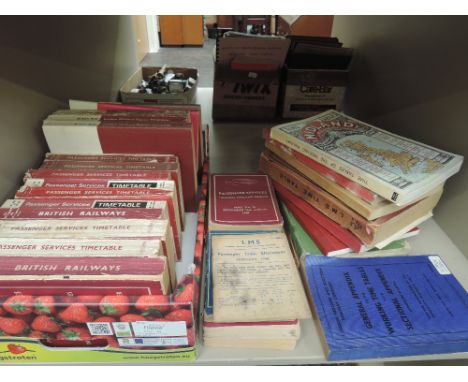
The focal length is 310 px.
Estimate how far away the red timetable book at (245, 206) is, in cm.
68.7
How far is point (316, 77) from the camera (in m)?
1.107
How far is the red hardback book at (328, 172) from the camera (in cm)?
62.9
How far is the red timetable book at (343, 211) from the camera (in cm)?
63.9
